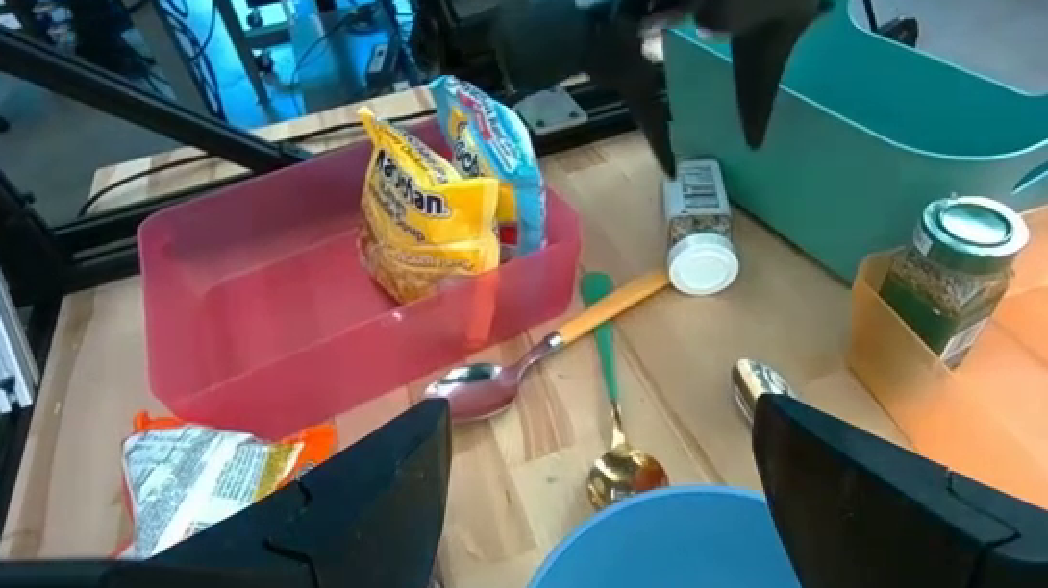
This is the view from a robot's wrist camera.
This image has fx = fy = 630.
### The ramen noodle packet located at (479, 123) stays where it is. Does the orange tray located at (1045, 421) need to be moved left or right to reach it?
Left

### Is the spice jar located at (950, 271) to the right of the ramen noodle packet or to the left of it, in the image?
Right

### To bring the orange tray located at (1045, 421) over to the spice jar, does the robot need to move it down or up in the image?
Up

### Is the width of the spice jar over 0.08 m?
Nope

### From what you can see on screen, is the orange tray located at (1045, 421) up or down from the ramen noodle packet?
Down

